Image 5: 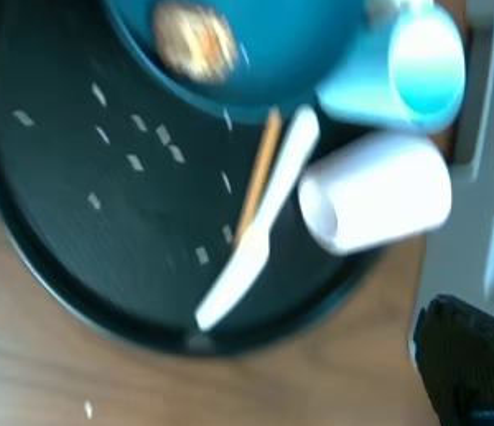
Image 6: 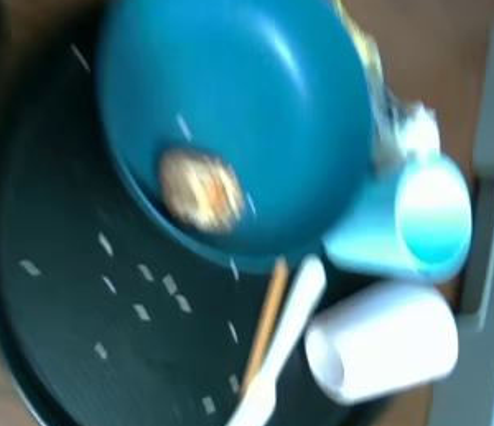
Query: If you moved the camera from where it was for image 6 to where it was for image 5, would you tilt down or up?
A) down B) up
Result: A)
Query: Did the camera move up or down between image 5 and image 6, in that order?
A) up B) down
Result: A)
